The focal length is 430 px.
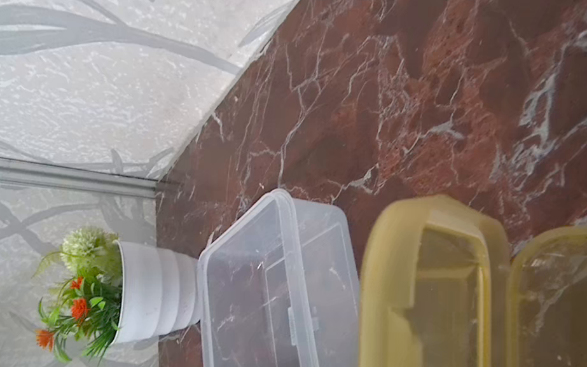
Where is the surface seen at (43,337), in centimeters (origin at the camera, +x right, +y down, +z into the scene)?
(-30.5, 17.7, 52.3)

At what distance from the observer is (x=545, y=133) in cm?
24.0

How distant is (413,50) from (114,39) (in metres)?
0.397

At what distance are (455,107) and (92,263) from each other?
1.567ft

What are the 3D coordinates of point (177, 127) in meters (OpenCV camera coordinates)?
(-0.197, -0.085, 0.752)

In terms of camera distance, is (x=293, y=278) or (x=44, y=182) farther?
(x=44, y=182)

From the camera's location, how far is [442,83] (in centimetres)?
30.6

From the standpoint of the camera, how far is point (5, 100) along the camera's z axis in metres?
0.645

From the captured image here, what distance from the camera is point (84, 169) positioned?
0.843 m

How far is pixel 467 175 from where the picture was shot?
27.8 centimetres

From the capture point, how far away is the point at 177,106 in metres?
0.700

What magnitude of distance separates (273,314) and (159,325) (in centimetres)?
18.8

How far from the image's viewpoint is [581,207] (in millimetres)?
218

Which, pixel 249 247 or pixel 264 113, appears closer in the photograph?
pixel 249 247

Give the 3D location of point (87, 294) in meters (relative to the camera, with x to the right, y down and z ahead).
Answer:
(-0.253, 0.129, 0.530)

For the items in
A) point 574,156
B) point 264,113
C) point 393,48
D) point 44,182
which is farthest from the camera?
point 44,182

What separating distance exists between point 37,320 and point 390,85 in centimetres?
70.9

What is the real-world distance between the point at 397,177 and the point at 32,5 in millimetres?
445

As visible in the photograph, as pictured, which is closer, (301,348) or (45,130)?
(301,348)

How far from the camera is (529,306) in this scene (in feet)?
0.760

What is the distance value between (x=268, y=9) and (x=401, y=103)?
270 mm

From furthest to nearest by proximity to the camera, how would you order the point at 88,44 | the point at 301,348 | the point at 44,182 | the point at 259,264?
the point at 44,182 > the point at 88,44 > the point at 259,264 > the point at 301,348

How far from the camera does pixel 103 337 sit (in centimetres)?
54.1
